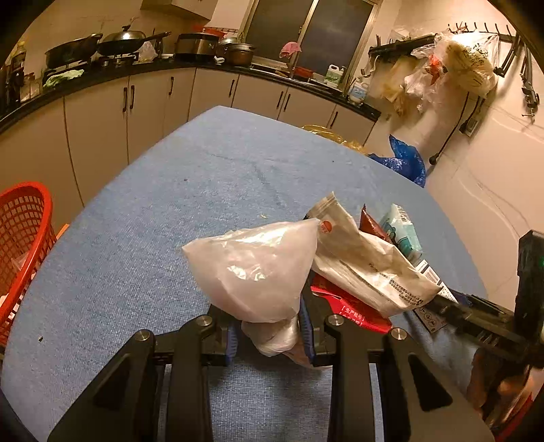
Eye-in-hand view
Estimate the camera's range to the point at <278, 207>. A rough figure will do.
approximately 0.22 m

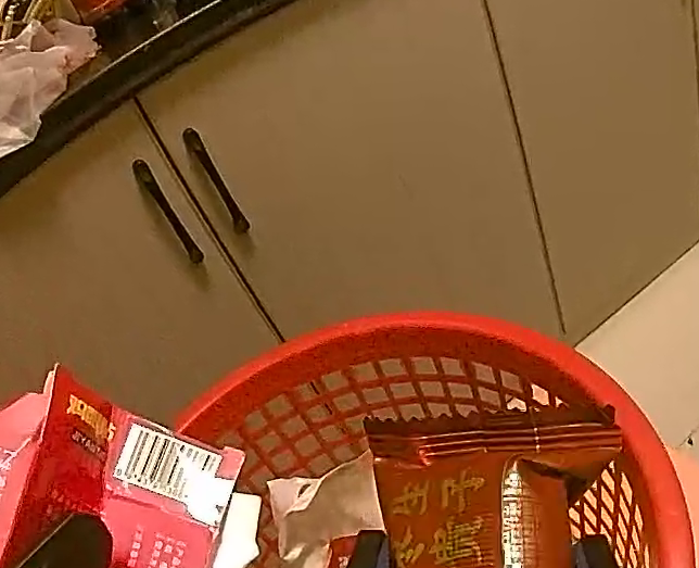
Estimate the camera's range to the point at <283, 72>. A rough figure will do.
approximately 0.63 m

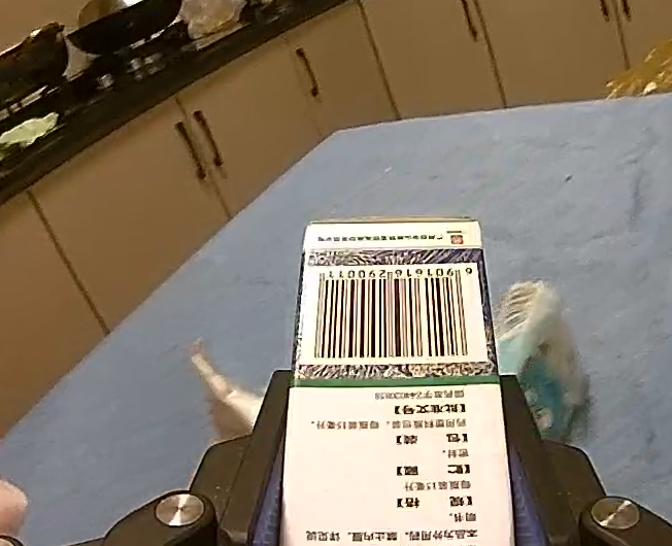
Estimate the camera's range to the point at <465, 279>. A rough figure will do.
approximately 0.11 m

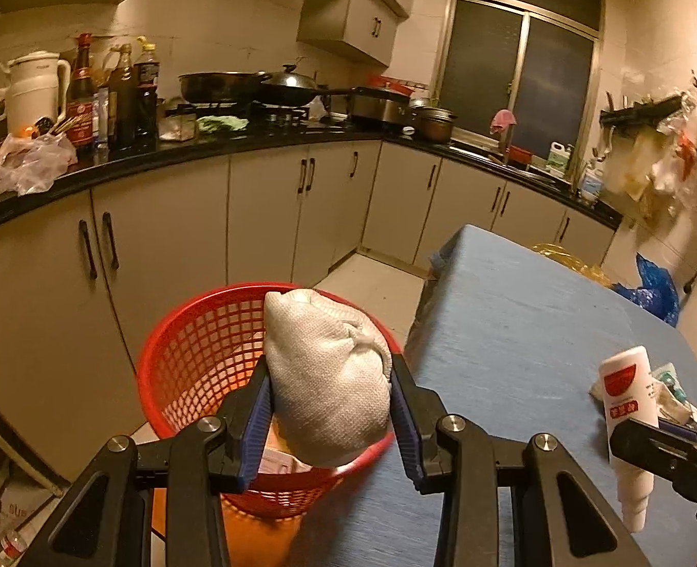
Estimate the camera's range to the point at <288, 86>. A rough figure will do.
approximately 1.06 m

